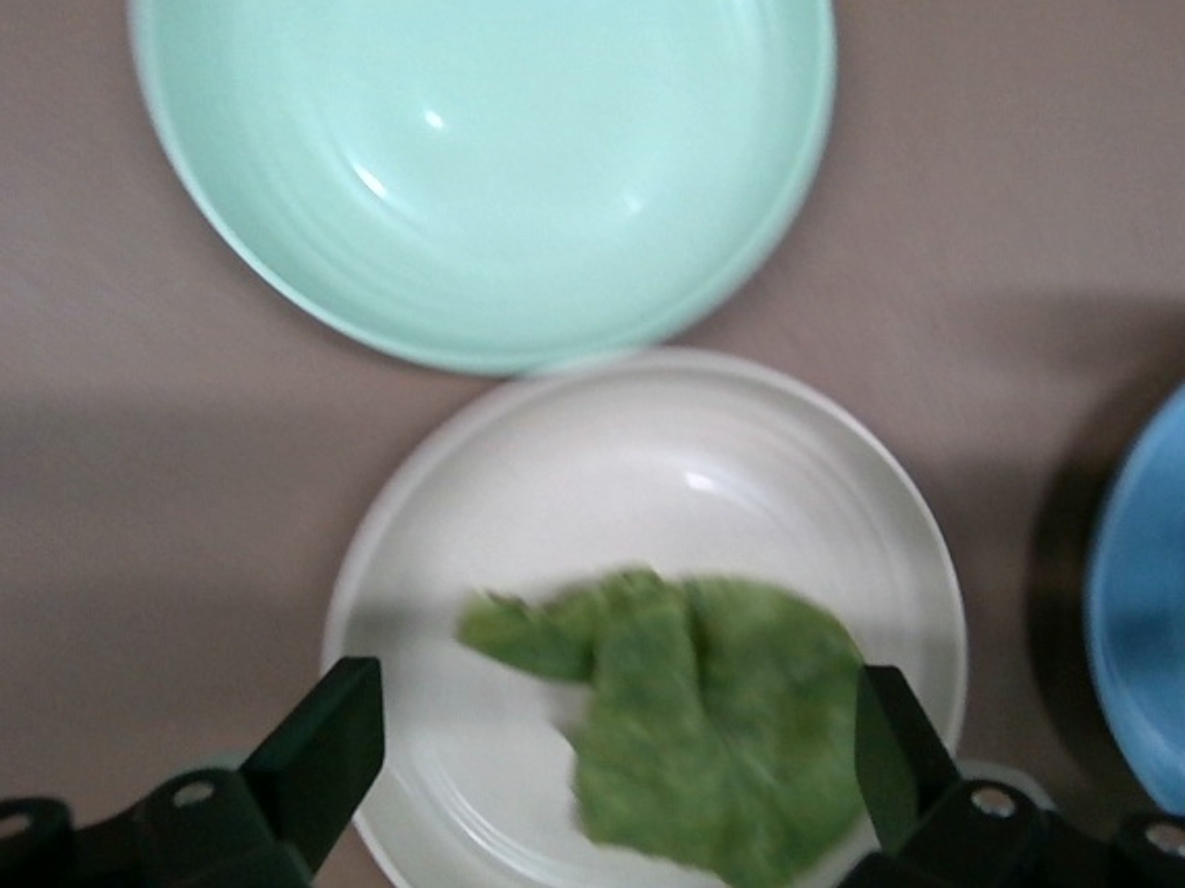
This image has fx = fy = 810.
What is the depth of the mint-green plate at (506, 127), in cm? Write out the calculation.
Actual size: about 18.8 cm
Edge pixels: (159, 132), (826, 132)
Apparent size = 826 - 159 = 667 px
Distance = focal length * actual size / apparent size = 810 * 18.8 / 667 = 22.8 cm
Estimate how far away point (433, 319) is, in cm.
23.9
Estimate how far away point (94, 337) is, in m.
0.242
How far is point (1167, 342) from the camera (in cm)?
29.0
